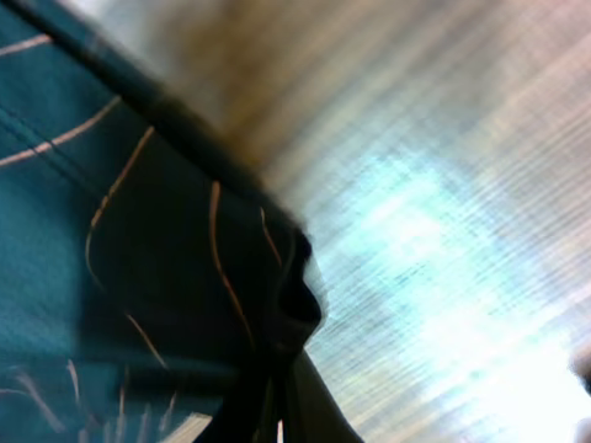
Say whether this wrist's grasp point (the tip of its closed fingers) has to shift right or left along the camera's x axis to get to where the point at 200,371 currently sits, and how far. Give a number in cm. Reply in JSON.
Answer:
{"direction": "left", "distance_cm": 2.3}

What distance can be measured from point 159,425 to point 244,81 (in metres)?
0.106

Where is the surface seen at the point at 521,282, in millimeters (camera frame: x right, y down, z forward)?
(63, 17, 113)

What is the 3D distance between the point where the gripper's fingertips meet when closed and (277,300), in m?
0.018

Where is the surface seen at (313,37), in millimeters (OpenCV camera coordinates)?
(3, -36, 78)

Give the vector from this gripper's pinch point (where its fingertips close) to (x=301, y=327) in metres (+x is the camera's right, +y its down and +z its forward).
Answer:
(0.006, -0.005, 0.017)

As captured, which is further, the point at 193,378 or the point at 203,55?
the point at 193,378

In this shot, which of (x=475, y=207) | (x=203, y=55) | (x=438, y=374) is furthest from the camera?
(x=438, y=374)

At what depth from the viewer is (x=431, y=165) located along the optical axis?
93 mm

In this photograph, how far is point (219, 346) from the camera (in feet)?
0.361

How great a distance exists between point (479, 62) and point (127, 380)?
0.120 metres

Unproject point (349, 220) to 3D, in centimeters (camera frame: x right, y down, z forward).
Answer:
(1.3, 0.0, 9.8)

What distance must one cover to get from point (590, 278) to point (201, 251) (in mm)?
108

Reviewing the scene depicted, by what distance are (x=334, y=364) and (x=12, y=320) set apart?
0.088 m

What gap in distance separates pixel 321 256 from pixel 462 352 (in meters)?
0.059

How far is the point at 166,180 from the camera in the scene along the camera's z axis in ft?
0.290

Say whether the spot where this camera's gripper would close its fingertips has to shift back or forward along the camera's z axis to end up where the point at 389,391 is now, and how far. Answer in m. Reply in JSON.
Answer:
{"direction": "forward", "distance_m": 0.036}

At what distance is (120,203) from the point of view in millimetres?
89

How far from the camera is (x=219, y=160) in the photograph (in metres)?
0.088

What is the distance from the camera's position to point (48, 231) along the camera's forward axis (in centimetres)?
9.0

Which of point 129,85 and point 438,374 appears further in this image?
point 438,374

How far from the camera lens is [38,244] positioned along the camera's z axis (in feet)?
0.297

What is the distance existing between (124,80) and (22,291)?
0.058 metres

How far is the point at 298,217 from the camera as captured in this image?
0.096 meters

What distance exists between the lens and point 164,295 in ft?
0.333

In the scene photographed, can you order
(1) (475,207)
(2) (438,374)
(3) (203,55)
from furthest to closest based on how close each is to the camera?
(2) (438,374) → (1) (475,207) → (3) (203,55)
